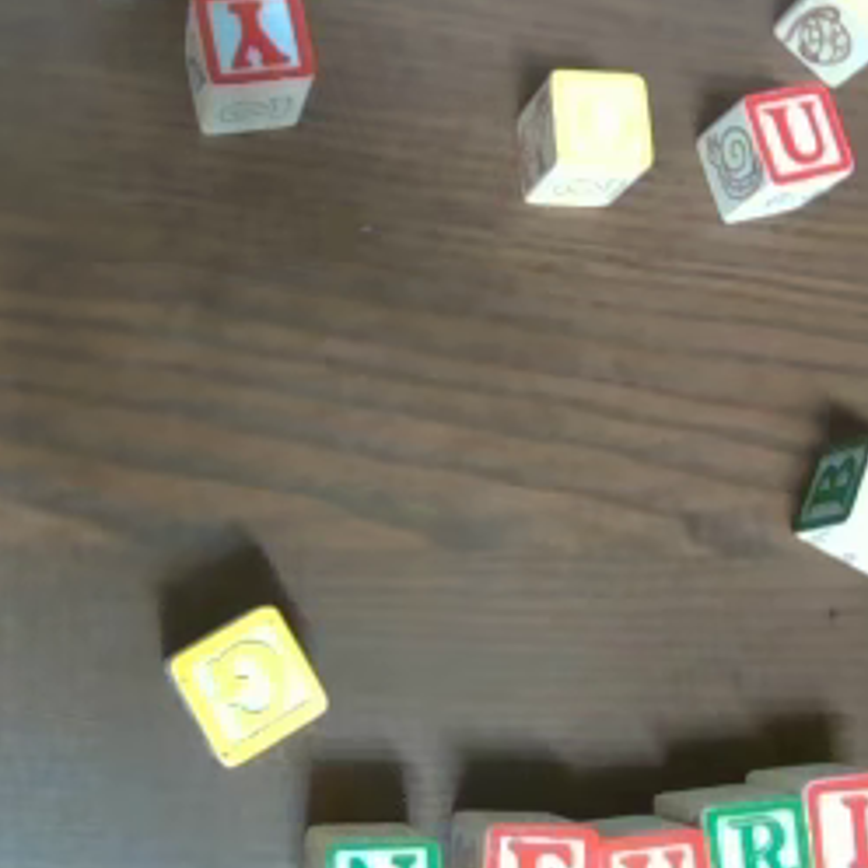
[INFO] gripper opening for the yellow-sided cube located at (243, 677): 30 mm.
[INFO] farther from camera (the yellow-faced cube located at (866, 1) vs the yellow-sided cube located at (243, 677)): The yellow-faced cube.
